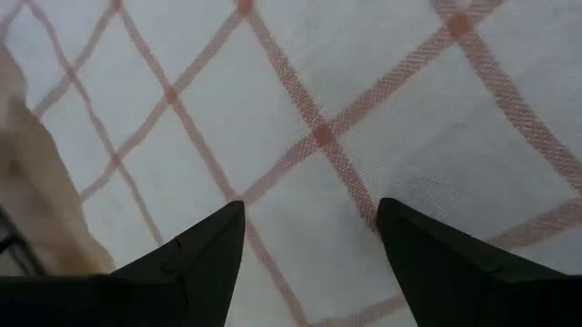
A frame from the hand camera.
camera depth of pixel (534,169): 9 centimetres
measured distance pixel (407,294) to pixel (468,114): 6 centimetres
pixel (468,114)-pixel (48,36) closer to camera: pixel (468,114)
